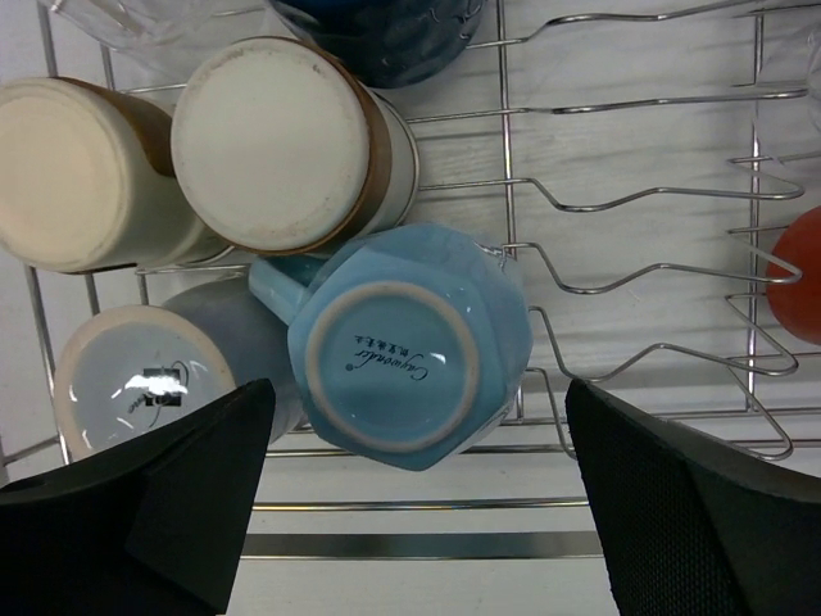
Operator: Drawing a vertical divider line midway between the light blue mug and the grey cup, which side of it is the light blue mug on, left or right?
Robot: right
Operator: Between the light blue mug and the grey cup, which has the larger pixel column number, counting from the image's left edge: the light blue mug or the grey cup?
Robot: the light blue mug
